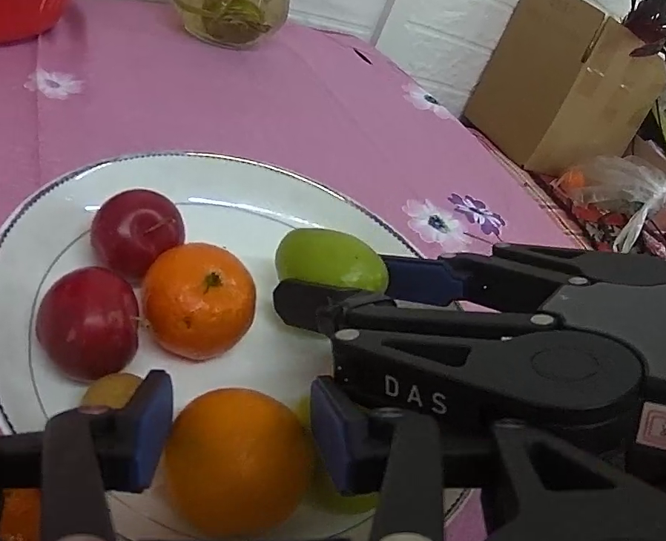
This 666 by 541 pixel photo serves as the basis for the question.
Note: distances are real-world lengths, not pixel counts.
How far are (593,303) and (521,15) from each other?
685 millimetres

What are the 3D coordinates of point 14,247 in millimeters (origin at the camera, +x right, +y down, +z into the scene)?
(-114, -8, 175)

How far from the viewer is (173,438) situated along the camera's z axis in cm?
14.4

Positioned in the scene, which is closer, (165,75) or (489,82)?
(165,75)

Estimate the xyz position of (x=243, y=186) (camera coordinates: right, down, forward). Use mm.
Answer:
(-43, -41, 267)

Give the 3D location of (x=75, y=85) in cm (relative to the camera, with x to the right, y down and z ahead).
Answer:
(-16.8, -12.4, 32.3)

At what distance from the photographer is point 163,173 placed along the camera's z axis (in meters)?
0.24

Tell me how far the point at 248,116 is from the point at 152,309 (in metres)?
0.23

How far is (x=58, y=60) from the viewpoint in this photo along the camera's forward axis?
340 millimetres

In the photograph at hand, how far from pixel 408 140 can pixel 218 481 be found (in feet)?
1.19

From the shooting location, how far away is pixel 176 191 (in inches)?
9.84

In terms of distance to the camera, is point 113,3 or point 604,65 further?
point 604,65

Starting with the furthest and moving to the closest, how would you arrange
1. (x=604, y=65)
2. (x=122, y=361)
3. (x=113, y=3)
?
(x=604, y=65), (x=113, y=3), (x=122, y=361)

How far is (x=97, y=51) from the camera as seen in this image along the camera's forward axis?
37.0cm

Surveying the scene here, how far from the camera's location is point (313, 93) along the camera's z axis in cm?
44.9

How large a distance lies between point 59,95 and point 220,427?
0.872 feet

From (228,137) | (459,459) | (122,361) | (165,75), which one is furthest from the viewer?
(165,75)

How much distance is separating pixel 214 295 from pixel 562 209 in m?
0.62

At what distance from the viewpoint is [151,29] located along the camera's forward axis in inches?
17.27

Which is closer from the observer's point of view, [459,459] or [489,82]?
[459,459]

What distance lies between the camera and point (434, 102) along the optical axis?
1.795 feet

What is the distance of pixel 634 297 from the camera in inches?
6.23

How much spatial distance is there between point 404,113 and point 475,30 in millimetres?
319
